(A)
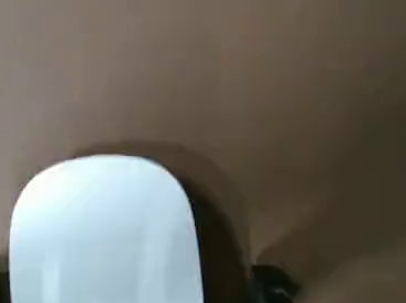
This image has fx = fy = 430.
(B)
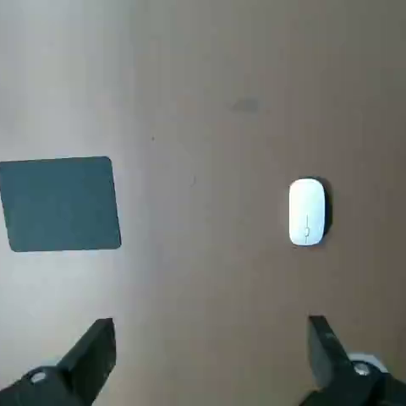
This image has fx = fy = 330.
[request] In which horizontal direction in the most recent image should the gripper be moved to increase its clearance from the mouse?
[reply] left
